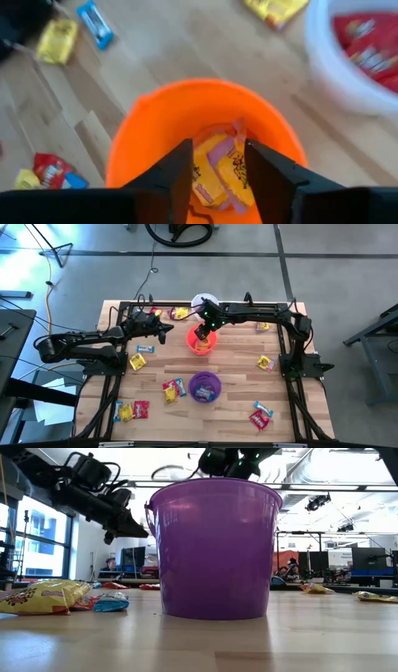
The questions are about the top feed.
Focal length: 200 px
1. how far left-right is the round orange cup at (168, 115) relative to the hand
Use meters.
Left: 0.042 m.
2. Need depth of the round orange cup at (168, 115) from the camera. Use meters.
Approximately 0.185 m.
